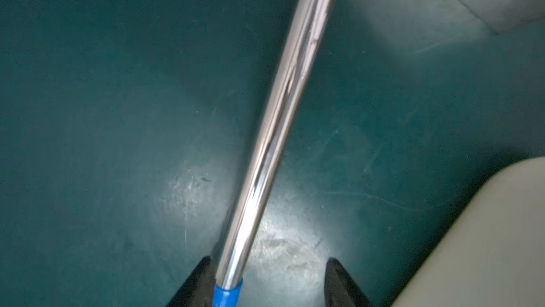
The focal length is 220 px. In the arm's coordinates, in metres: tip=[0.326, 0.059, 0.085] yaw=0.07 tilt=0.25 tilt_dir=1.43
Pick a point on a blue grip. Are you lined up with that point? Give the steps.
Blue grip: at (226, 297)
Spot straight below the gripper: (265, 211)
Gap right in the picture ≈ -0.028 m
Gap up in the picture ≈ -0.060 m
Picture right, in the arm's axes = (cos(yaw), sin(yaw)) = (cos(0.07), sin(0.07)) = (0.998, 0.070)
Picture up, in the arm's axes = (-sin(yaw), cos(yaw)) = (-0.070, 0.998)
Move = gap right * picture right + gap up * picture up = -0.028 * (0.998, 0.070) + (-0.060) * (-0.070, 0.998) = (-0.024, -0.062) m
Target = tip + move = (0.326, 0.059) + (-0.024, -0.062) = (0.302, -0.003) m
Length of the move = sqrt((-0.024)^2 + (-0.062)^2) = 0.066 m
Lined up (within 0.02 m)? 0.066 >= 0.02, so no
